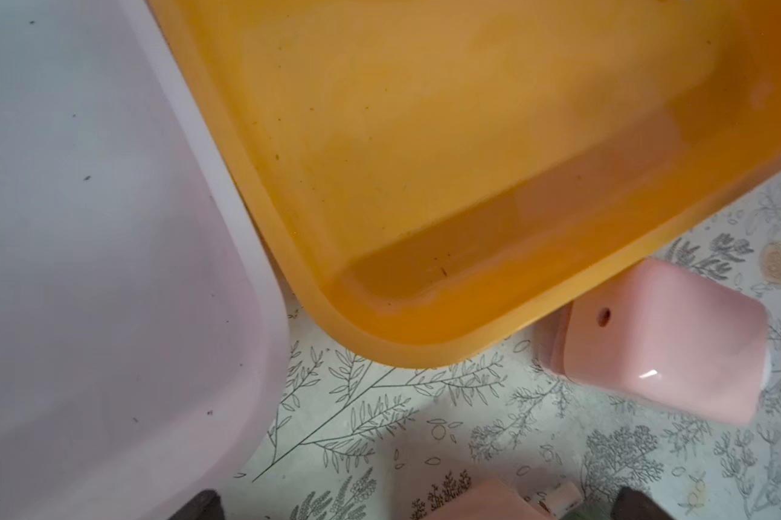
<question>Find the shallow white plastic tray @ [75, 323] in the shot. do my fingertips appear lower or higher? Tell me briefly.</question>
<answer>The fingertips are lower in the shot.</answer>
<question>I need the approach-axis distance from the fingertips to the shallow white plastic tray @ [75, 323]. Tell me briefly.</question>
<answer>Approximately 9.2 centimetres.</answer>
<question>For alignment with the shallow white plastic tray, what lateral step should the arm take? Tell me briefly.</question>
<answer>Maybe 15.8 centimetres to the left.</answer>
